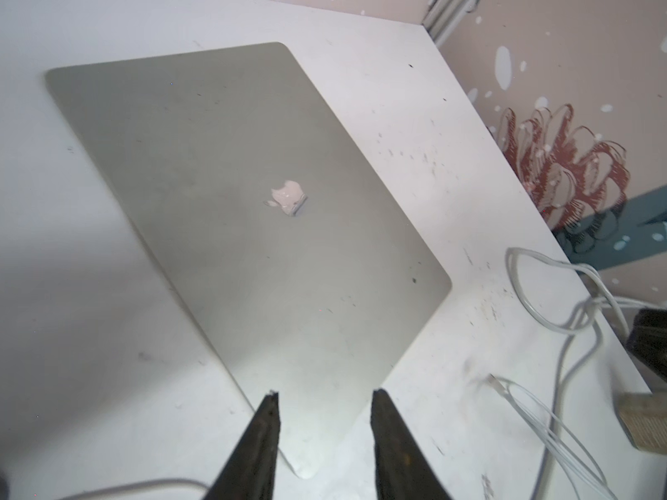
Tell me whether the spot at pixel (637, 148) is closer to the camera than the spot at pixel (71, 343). No.
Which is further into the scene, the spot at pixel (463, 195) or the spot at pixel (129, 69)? The spot at pixel (463, 195).
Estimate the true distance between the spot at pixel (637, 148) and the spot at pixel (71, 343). 66.3 centimetres.
